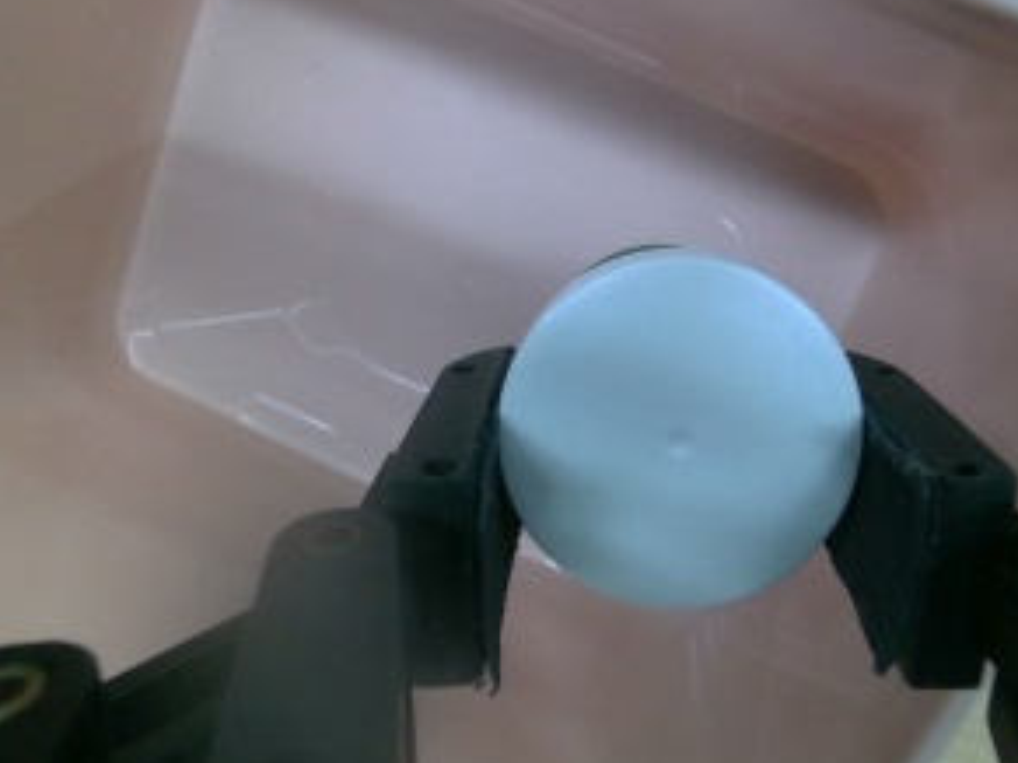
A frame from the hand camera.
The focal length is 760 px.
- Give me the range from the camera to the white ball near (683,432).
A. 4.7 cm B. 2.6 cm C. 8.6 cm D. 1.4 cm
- C.
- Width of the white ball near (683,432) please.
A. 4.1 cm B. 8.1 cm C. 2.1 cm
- A.
